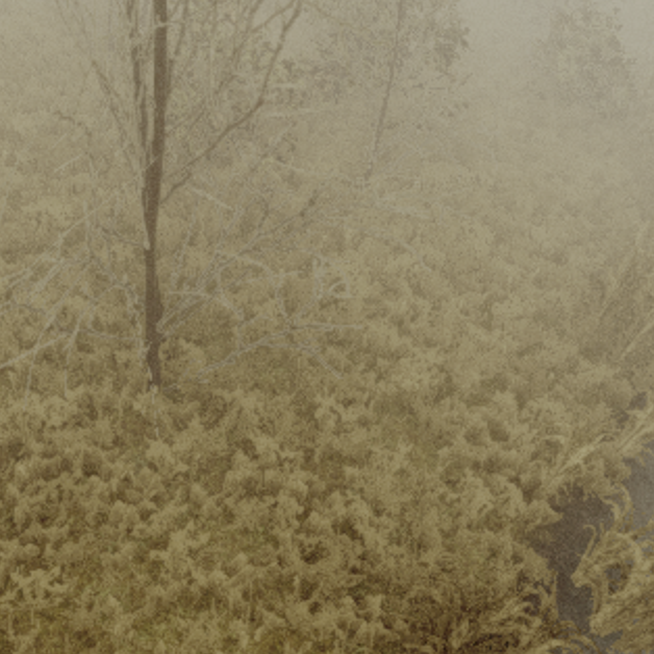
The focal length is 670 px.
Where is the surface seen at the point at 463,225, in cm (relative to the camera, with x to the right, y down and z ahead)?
(240, -178, 1128)

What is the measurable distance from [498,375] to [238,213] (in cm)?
433

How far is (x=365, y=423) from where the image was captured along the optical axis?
8.58 m

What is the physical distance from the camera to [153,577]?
22.6 feet

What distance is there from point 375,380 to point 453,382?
3.50 ft

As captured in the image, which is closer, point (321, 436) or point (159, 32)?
point (159, 32)

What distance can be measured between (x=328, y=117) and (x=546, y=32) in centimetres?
1092

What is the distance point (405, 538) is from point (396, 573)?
18.4 inches

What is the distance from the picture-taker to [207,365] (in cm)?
843

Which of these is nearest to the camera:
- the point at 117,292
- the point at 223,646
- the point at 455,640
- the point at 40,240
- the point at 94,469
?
the point at 455,640

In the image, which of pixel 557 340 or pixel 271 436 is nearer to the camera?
pixel 271 436

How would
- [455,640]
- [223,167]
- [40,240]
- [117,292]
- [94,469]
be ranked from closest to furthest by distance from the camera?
[455,640] → [94,469] → [117,292] → [40,240] → [223,167]

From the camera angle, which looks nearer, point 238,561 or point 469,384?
point 238,561

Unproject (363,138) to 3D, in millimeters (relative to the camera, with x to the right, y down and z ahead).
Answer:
(726, -3605, 12373)

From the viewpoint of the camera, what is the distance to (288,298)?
30.5 ft

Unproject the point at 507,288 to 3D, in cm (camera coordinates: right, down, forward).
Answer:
(301, -66, 1078)

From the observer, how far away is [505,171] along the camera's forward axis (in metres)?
12.9

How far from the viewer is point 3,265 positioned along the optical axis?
347 inches

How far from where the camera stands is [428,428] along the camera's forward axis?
8.49 m

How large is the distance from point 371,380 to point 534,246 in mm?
5073

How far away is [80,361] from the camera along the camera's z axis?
27.4 feet

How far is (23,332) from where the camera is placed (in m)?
8.23

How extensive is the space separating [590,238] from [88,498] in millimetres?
10106
